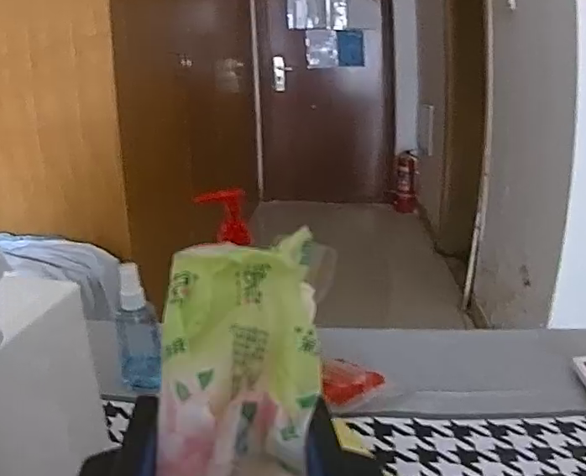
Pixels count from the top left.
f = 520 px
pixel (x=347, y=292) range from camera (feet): 8
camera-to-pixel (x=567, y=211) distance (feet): 4
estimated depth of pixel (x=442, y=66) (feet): 9
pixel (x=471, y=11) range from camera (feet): 8
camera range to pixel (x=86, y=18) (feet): 4
